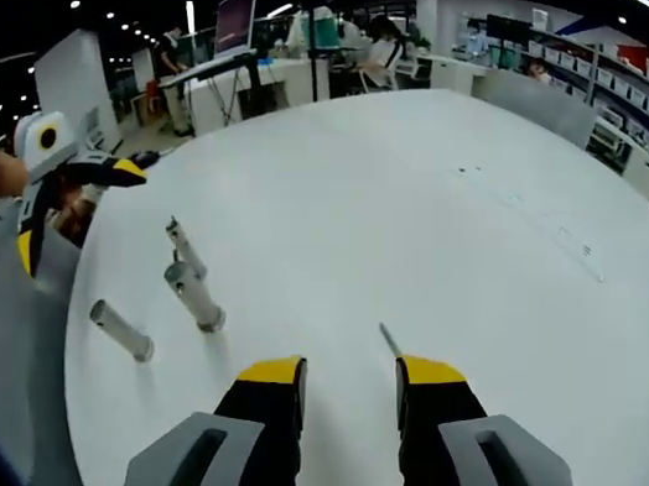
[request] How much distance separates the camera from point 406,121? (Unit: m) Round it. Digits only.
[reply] 0.51
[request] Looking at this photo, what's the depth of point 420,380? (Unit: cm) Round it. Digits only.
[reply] 8
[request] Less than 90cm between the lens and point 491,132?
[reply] Yes
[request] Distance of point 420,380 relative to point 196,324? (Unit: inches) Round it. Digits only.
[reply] 7
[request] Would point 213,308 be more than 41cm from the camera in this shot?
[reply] No
